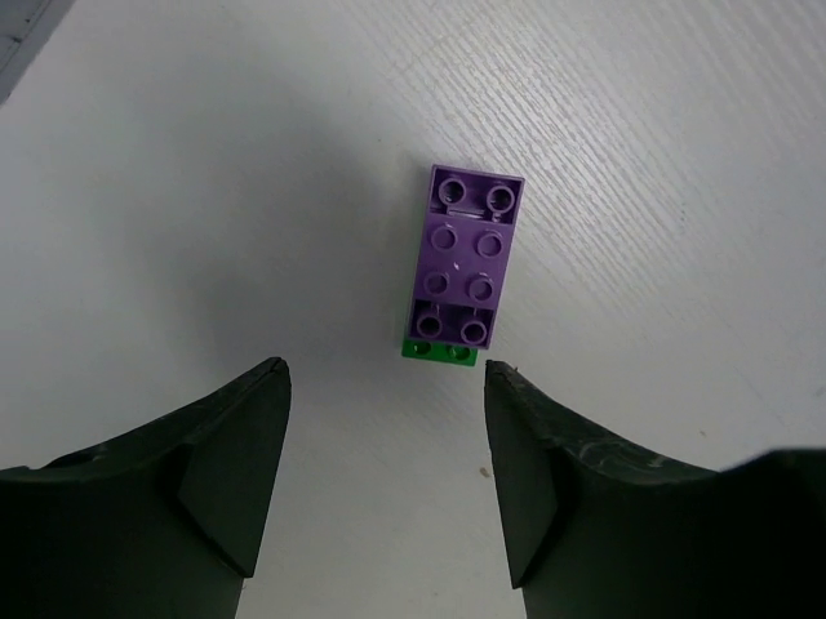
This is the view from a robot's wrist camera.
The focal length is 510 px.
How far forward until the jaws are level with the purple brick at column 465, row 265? 4.6 centimetres ahead.
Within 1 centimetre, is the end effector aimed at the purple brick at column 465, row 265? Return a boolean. False
